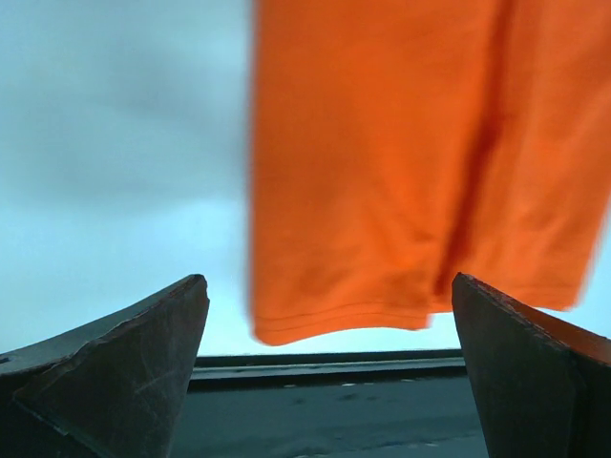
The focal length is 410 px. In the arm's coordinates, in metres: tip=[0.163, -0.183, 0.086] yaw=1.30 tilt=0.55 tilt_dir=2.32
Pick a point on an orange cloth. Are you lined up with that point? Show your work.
Orange cloth: at (450, 110)
Going straight down, the gripper lands at: (286, 217)
Offset right in the image ≈ 0.088 m
Offset up in the image ≈ 0.050 m
Image right, in the arm's axes = (cos(yaw), sin(yaw)) = (cos(1.30), sin(1.30)) = (0.267, 0.964)
Image up, in the arm's axes = (-sin(yaw), cos(yaw)) = (-0.964, 0.267)
Move = offset right × image right + offset up × image up = 0.088 × (0.267, 0.964) + 0.050 × (-0.964, 0.267) = (-0.025, 0.098) m
Target = tip + move = (0.163, -0.183) + (-0.025, 0.098) = (0.138, -0.085) m
Distance to move = √((-0.025)² + 0.098²) = 0.101 m
Lined up (within 0.02 m)? 0.101 ≥ 0.02, so no
